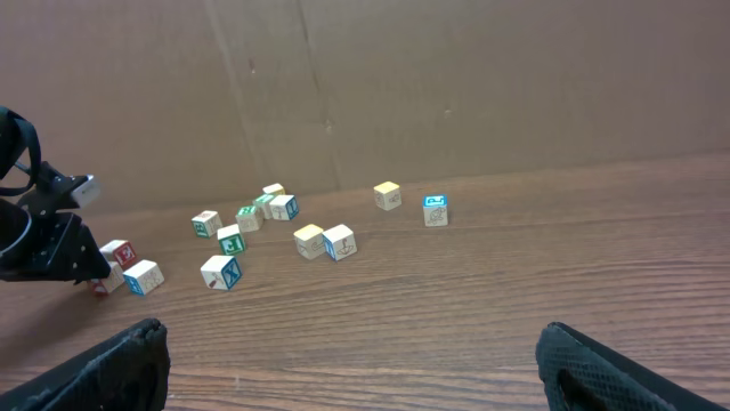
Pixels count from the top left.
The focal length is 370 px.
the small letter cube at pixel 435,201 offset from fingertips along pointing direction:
15 inches
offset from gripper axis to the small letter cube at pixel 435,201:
right by 4 inches, down by 5 inches
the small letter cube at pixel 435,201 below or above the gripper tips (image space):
above
